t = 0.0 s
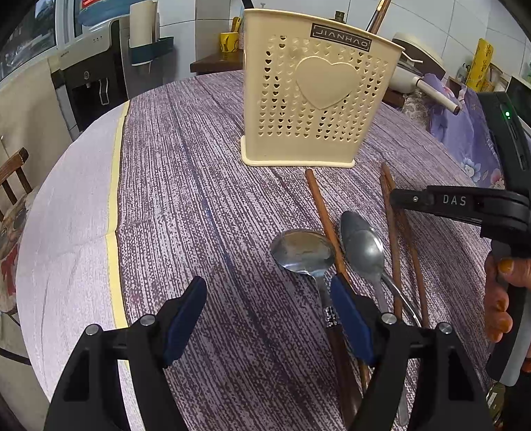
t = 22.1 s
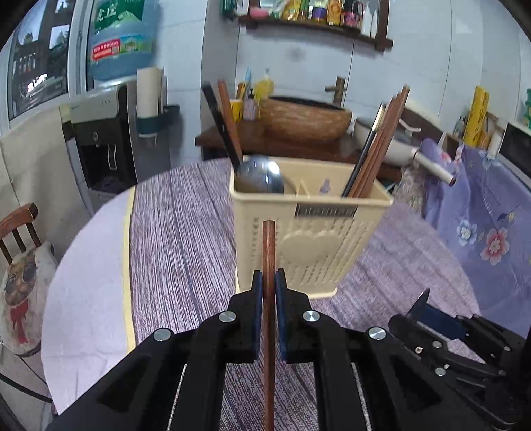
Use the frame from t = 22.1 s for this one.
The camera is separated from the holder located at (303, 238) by 17.9 cm.
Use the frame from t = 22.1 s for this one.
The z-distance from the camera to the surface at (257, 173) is 16.1 cm.
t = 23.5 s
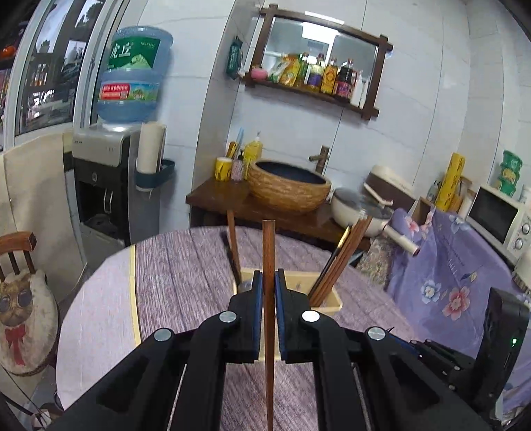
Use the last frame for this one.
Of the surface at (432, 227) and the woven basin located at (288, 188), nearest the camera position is the woven basin located at (288, 188).
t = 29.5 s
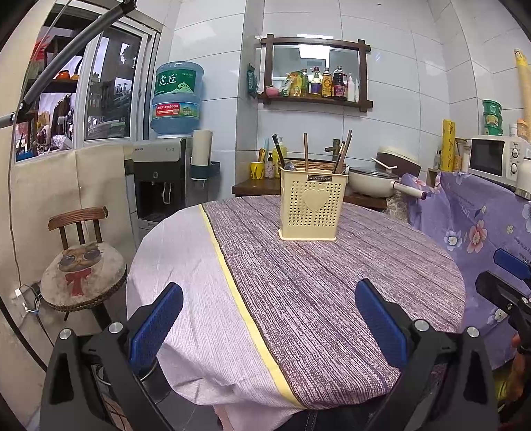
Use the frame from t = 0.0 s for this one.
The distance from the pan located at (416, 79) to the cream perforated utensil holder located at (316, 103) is 69.5 cm.
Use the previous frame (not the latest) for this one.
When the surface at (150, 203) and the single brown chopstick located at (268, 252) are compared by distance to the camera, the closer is the single brown chopstick located at (268, 252).
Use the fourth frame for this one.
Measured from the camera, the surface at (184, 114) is 89.0 cm away.
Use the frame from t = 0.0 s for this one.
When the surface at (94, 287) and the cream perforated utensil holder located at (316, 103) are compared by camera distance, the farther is the cream perforated utensil holder located at (316, 103).
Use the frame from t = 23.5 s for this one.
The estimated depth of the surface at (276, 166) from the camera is 107.5 cm.
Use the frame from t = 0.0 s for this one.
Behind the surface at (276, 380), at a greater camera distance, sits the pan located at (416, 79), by 38.3 cm.
